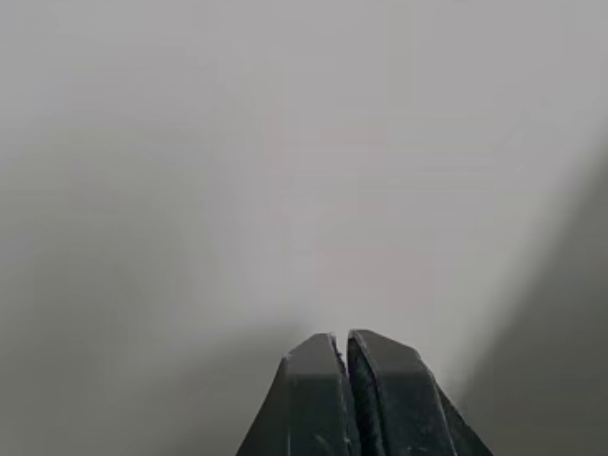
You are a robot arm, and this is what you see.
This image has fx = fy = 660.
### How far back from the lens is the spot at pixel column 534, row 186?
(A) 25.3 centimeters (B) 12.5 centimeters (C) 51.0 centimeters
B

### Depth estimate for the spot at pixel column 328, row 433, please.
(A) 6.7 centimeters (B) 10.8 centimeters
A

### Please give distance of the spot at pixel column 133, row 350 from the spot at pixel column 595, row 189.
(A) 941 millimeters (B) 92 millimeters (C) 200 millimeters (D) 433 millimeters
B

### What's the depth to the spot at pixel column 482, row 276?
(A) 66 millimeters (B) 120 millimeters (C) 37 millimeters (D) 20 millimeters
B

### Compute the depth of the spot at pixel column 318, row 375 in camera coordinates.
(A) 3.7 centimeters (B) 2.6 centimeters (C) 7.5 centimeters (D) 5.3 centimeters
C

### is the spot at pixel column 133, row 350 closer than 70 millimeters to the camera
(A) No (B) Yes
A

